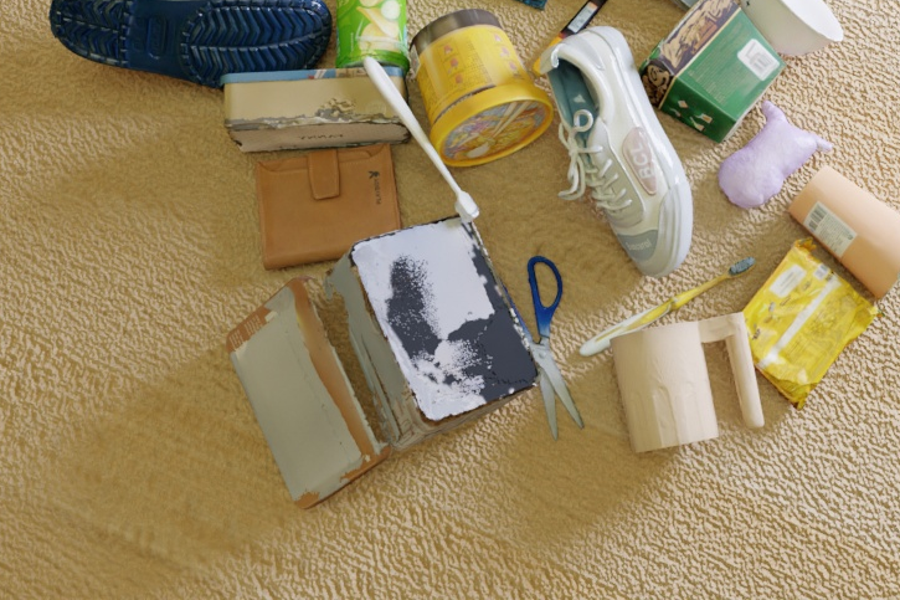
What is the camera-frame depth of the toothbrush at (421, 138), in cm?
103.3
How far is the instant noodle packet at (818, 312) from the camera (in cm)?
106.4
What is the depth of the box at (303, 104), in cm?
107.7
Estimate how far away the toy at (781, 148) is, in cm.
110.9
